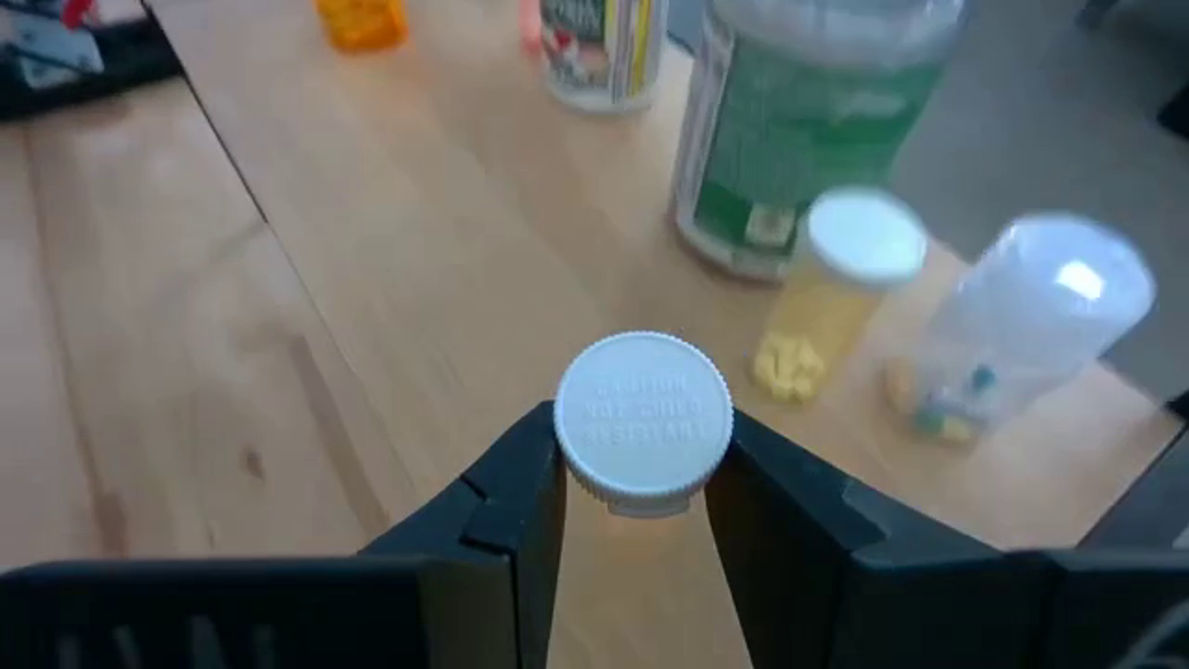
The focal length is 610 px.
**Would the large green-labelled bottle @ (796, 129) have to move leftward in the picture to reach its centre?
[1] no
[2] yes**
[2] yes

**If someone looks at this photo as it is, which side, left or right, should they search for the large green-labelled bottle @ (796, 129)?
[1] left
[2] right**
[2] right

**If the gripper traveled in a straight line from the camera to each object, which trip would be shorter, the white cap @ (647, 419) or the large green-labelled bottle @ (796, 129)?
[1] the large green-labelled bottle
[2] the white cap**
[2] the white cap

